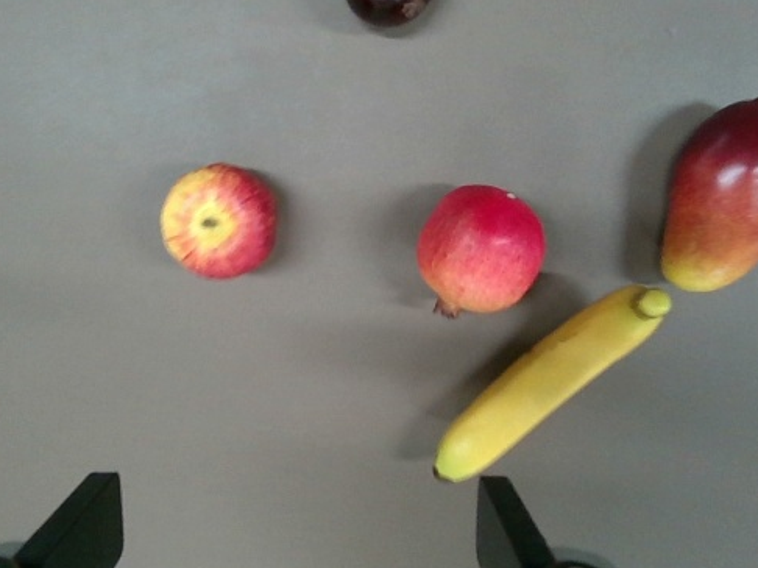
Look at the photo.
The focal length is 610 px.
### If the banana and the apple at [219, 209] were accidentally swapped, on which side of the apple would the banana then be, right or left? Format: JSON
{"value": "left"}

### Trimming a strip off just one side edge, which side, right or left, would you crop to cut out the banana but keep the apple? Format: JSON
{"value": "right"}

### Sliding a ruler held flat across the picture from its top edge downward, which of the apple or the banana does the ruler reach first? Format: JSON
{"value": "the apple"}

